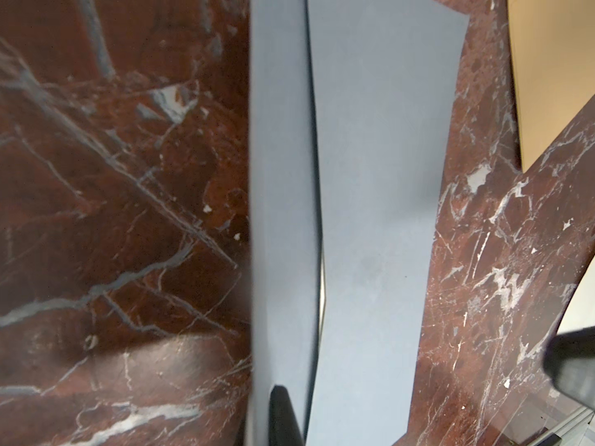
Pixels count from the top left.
- How far is the matte grey rectangular sheet at x=387, y=46 laterally from where the fingertips are?
- Right by 0.048 m.
- gripper pushed 0.03 m where it points... still short of the matte grey rectangular sheet at x=387, y=46? (yes/no)
- Yes.
- Using the camera on my hand, how far up or down is the matte grey rectangular sheet at x=387, y=46 from where I point?
- Up by 0.105 m.
